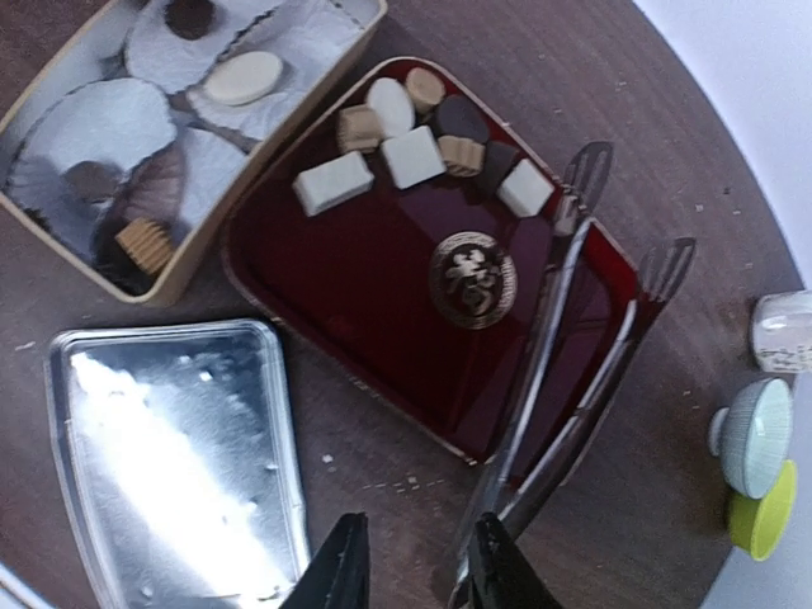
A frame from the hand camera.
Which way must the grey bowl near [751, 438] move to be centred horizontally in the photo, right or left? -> Left
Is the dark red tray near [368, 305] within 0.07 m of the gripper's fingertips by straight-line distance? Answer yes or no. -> No
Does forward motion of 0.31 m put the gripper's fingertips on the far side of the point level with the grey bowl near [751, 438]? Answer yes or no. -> Yes
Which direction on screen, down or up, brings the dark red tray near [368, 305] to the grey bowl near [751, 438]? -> Down
